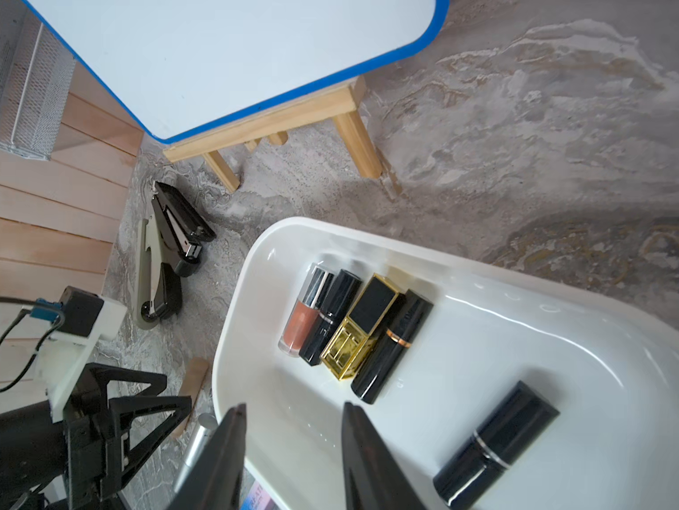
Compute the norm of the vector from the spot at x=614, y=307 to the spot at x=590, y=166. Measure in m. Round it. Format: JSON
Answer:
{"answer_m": 0.10}
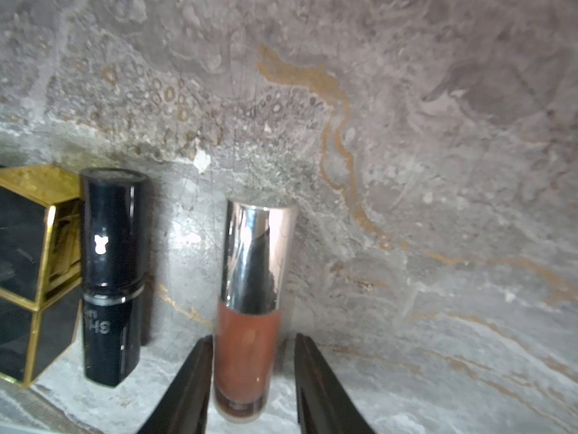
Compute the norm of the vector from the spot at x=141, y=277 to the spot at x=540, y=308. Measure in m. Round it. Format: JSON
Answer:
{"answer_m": 0.15}
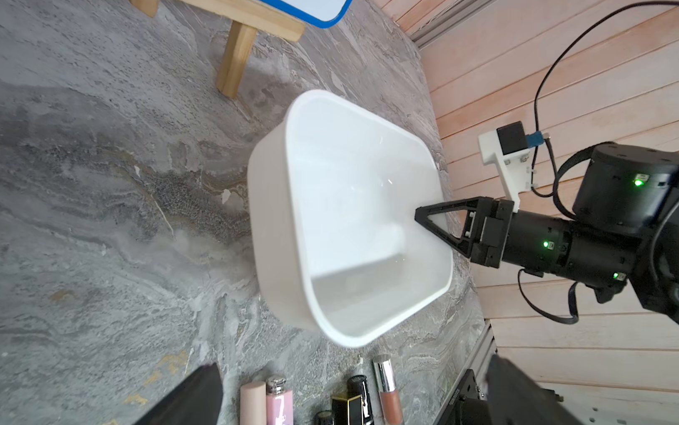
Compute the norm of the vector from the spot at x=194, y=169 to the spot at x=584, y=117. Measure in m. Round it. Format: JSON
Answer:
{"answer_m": 0.72}
